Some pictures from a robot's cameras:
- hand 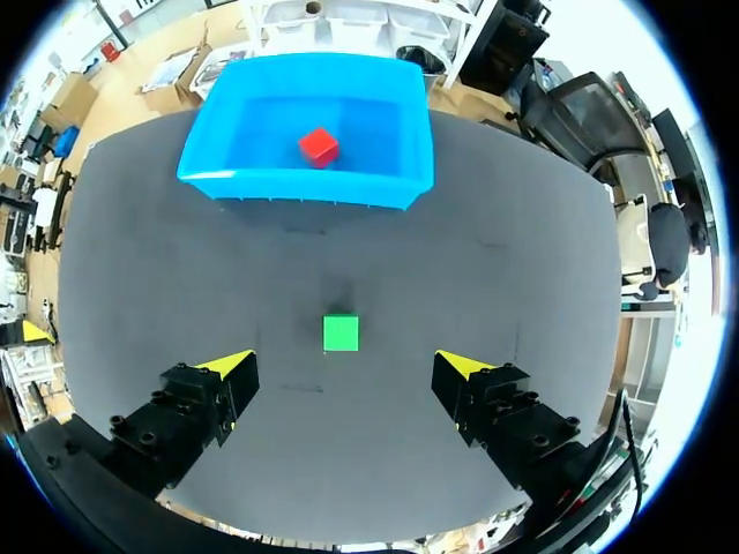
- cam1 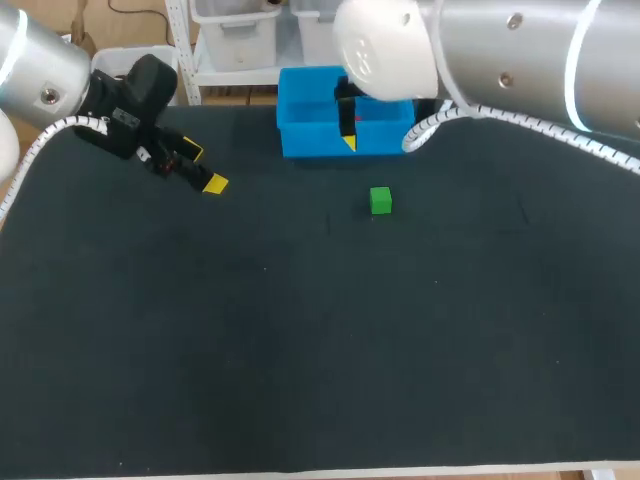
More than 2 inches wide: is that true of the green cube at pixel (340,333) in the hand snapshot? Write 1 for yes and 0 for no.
0
